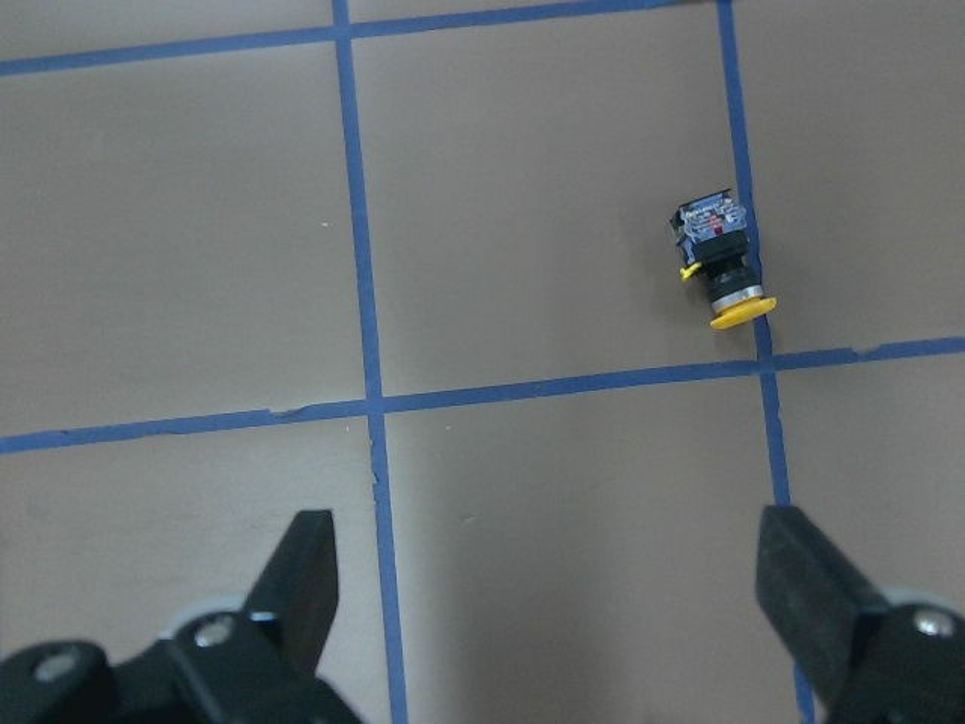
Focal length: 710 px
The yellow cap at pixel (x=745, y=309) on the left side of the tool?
no

